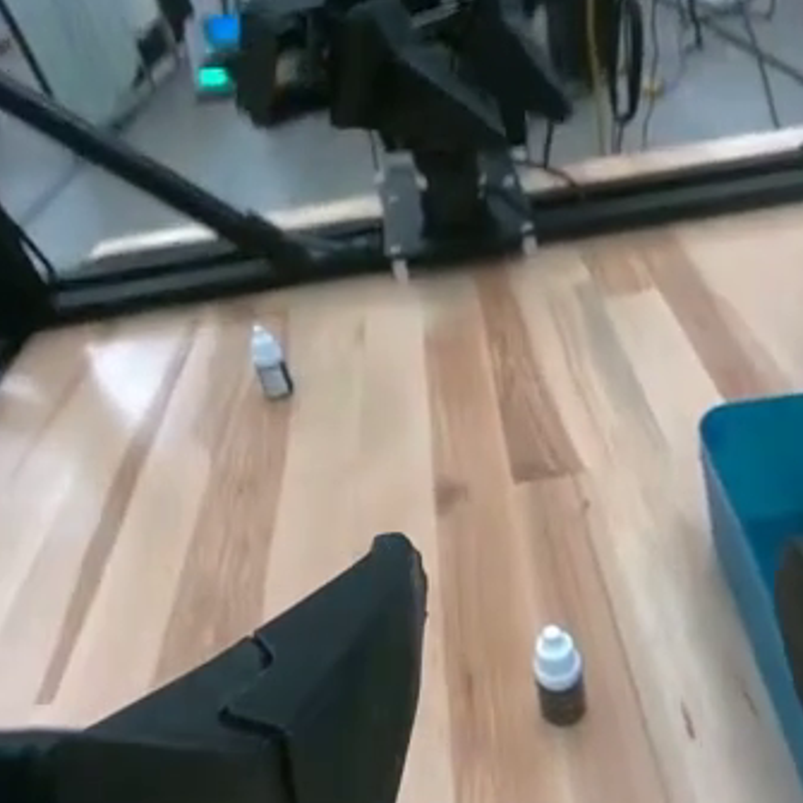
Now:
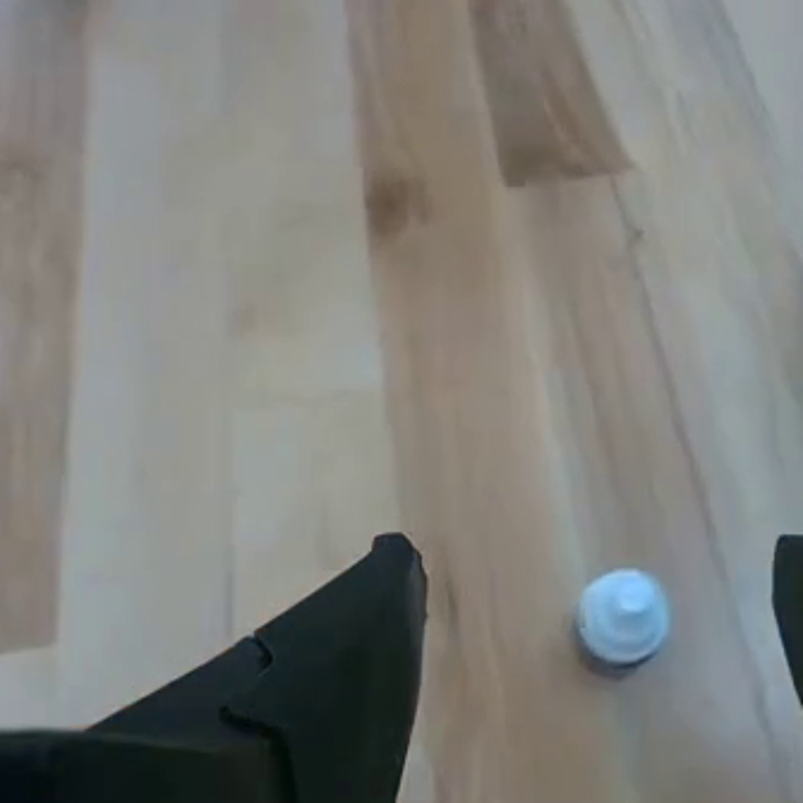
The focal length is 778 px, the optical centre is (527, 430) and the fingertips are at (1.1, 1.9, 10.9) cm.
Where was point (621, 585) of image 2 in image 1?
[553, 637]
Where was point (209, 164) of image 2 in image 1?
[349, 480]
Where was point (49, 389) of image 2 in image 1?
[252, 588]
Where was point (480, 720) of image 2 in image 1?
[483, 747]
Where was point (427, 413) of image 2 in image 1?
[463, 595]
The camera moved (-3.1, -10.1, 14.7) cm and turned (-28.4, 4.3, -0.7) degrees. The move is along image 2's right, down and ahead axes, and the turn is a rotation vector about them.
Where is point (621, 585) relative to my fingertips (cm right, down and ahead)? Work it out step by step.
Same point in image 1: (553, 637)
Lens distortion: small
Corrected for the turn = (553, 637) rotated by (28.4, -4.3, 0.7) degrees = (493, 243)
Shift in y = 243 - 585 = -342 px
Pixels from centre = 243 - 430 = -187 px
Depth = (focal length · move down - pixels from centre · move ahead) / shift = (778 · (-10.1) - (-187) · 14.7) / (-342) = (-7857.8 - (-2748.9)) / (-342) = -5108.9 / (-342) = 14.9 cm
Right of the camera = (x - centre x) · depth / focal length = (621 - 527) · 14.9 / 778 = 1.8 cm
Down from the camera = (y - centre y) · depth / focal length = (585 - 430) · 14.9 / 778 = 3.0 cm
From the fingertips = (right, down, depth) - fingertips = (1.8, 3.0, 14.9) - (1.1, 1.9, 10.9) = (0.7, 1.1, 4.0) cm
Between the fingers? no
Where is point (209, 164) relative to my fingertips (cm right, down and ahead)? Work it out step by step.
Same point in image 1: (349, 480)
Lens distortion: small
Corrected for the turn = (349, 480) rotated by (28.4, -4.3, 0.7) degrees = (266, 65)
Shift in y = 65 - 164 = -99 px
Pixels from centre = 65 - 430 = -365 px
Depth = (focal length · move down - pixels from centre · move ahead) / shift = (778 · (-10.1) - (-365) · 14.7) / (-99) = (-7857.8 - (-5365.5)) / (-99) = -2492.3 / (-99) = 25.2 cm
Right of the camera = (x - centre x) · depth / focal length = (209 - 527) · 25.2 / 778 = -10.3 cm
Down from the camera = (y - centre y) · depth / focal length = (164 - 430) · 25.2 / 778 = -8.6 cm
From the fingertips = (right, down, depth) - fingertips = (-10.3, -8.6, 25.2) - (1.1, 1.9, 10.9) = (-11.4, -10.5, 14.3) cm
Between the fingers? no
